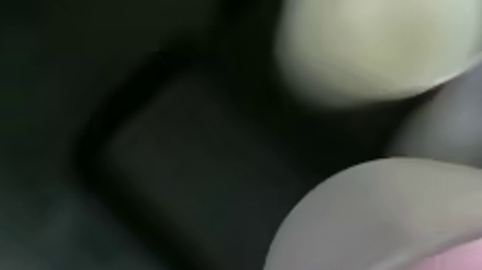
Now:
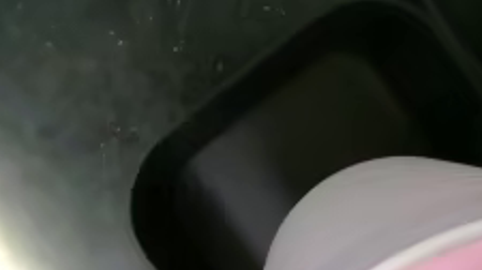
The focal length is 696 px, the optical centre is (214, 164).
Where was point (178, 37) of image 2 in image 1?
[65, 84]
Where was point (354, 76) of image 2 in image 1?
[177, 96]
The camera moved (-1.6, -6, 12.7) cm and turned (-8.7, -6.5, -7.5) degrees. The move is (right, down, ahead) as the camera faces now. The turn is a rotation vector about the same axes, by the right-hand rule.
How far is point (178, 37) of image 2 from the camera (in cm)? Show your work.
In image 1: (65, 84)
Lens distortion: small
Without the rotation = (65, 84) rotated by (8.7, 6.5, 7.5) degrees = (161, -37)
Shift in y = -37 - 37 = -74 px
Pixels from centre = -37 - 164 = -201 px
Depth = (focal length * move down - pixels from centre * move ahead) / shift = (696 * (-6) - (-201) * 12.7) / (-74) = (-4176 - (-2552.7)) / (-74) = -1623.3 / (-74) = 21.9 cm
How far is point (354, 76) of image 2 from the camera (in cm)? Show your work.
In image 1: (177, 96)
Lens distortion: small
Without the rotation = (177, 96) rotated by (8.7, 6.5, 7.5) degrees = (273, -12)
Shift in y = -12 - 76 = -88 px
Pixels from centre = -12 - 164 = -176 px
Depth = (focal length * move down - pixels from centre * move ahead) / shift = (696 * (-6) - (-176) * 12.7) / (-88) = (-4176 - (-2235.2)) / (-88) = -1940.8 / (-88) = 22.1 cm
